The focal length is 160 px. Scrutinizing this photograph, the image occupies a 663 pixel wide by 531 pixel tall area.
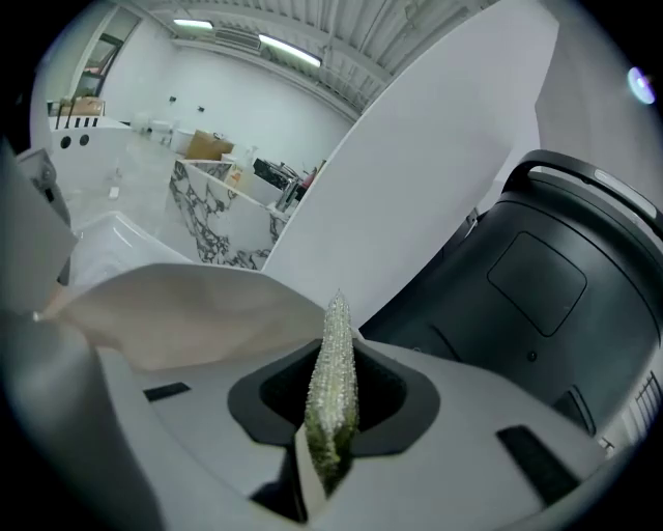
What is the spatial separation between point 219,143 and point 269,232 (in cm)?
365.8

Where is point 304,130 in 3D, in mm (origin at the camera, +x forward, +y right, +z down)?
(2755, -685, -2894)

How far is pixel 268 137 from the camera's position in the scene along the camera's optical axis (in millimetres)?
2728

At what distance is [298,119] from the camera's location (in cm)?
262.0

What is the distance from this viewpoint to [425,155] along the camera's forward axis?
0.569 ft

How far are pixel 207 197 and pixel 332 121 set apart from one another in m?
3.697

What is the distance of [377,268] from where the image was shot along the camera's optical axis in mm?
261

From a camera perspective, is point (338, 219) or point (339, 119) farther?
point (339, 119)

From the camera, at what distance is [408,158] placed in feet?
0.573

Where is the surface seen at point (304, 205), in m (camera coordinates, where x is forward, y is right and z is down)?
(0.194, -0.041, -0.076)

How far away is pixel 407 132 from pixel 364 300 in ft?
0.920

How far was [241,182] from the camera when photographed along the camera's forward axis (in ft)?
1.985

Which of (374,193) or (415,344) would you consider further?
(415,344)

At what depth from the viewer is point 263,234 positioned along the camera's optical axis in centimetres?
50.8

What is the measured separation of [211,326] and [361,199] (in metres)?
0.239

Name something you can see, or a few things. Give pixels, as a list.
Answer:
- scrubber (334, 374)

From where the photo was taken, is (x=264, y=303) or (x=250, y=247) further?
(x=250, y=247)

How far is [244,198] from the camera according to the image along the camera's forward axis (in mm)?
438
